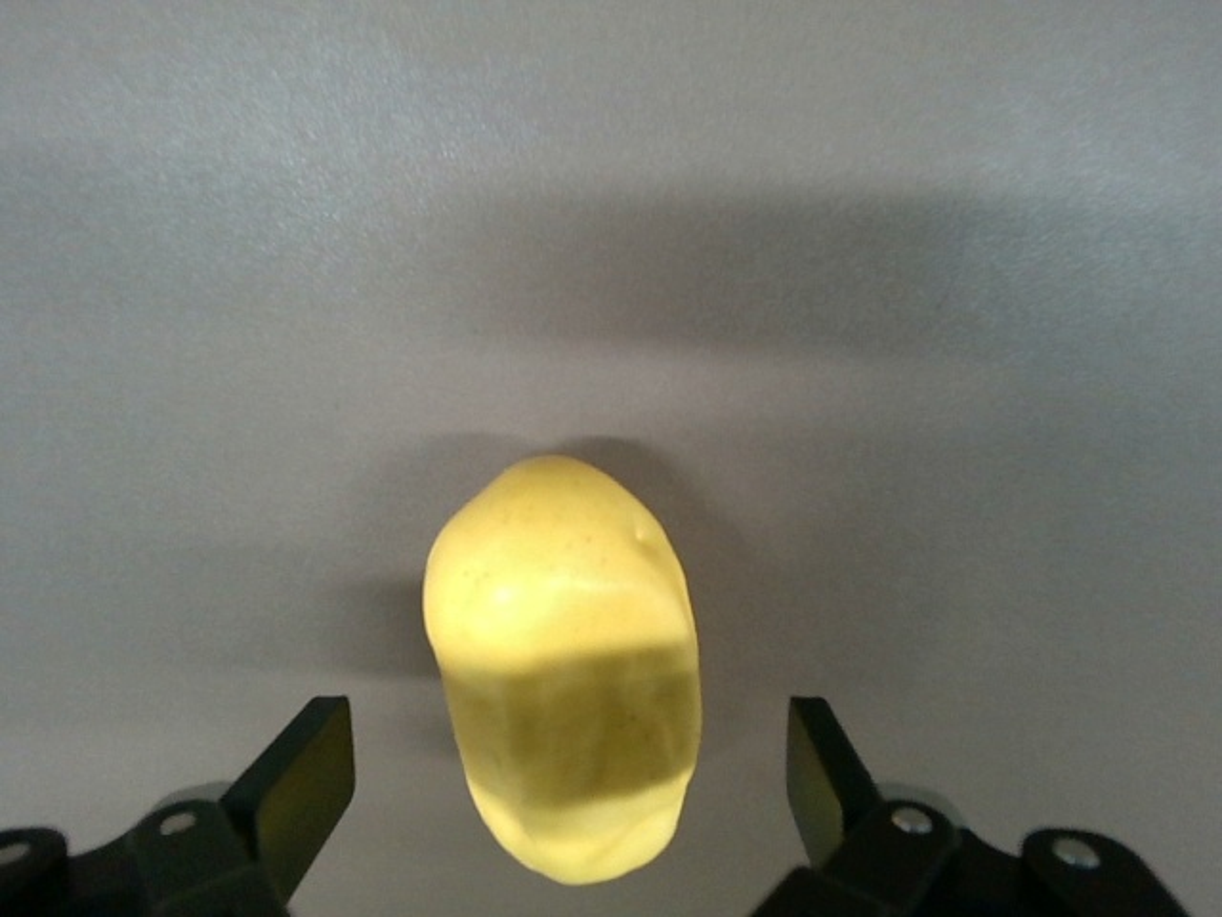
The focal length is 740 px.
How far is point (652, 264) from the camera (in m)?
0.153
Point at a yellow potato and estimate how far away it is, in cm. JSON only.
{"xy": [558, 610], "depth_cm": 13.2}
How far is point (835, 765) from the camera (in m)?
0.123
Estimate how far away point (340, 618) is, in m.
0.178
